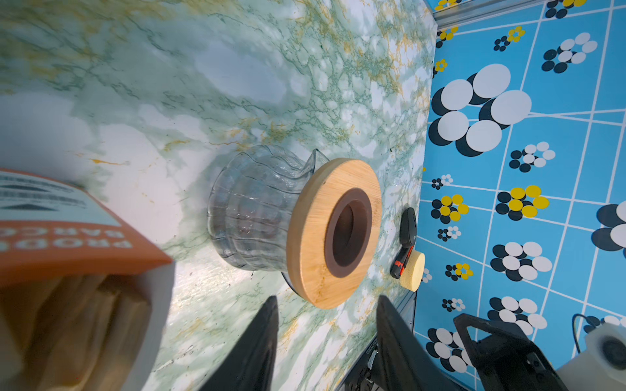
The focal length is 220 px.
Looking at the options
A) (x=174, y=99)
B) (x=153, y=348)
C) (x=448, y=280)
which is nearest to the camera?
(x=153, y=348)

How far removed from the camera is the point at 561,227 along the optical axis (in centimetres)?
51.0

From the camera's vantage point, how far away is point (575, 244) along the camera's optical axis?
49.8 cm

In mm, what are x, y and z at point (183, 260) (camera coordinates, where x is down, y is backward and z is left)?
(59, -174, 114)

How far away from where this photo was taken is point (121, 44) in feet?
0.434

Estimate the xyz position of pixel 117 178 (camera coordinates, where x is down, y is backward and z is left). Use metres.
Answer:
(-0.002, -0.138, 0.133)

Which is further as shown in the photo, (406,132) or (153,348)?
(406,132)

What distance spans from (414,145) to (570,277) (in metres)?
0.456

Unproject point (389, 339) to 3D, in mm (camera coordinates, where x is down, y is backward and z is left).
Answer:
(51, -75, -22)

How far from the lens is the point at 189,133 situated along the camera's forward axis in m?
0.166

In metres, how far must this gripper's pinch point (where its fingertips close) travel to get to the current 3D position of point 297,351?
0.266

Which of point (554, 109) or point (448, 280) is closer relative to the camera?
point (554, 109)

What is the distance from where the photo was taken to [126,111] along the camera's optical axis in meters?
0.138

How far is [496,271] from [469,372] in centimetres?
32.4

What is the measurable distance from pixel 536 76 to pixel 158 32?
71.9 cm

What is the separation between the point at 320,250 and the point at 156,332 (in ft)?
0.265

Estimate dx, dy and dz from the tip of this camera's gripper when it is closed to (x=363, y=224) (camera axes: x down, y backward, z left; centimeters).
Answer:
(-1.8, -8.1, -3.1)

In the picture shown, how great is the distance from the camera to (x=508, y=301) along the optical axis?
1.924ft

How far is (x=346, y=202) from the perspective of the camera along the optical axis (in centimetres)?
14.8

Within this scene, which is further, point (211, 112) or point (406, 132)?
point (406, 132)

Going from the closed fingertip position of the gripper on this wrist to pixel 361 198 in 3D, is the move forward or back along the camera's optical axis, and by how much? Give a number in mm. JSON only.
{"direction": "forward", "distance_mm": 70}

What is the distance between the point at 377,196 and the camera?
0.186 meters

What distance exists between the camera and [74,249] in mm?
57

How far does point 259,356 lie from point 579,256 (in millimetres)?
739

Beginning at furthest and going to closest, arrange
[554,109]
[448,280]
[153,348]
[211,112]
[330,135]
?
[448,280]
[554,109]
[330,135]
[211,112]
[153,348]

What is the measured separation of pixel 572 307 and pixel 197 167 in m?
0.809

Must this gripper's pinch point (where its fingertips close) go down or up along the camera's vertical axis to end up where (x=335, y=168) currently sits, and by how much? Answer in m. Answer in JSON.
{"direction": "up", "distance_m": 0.058}
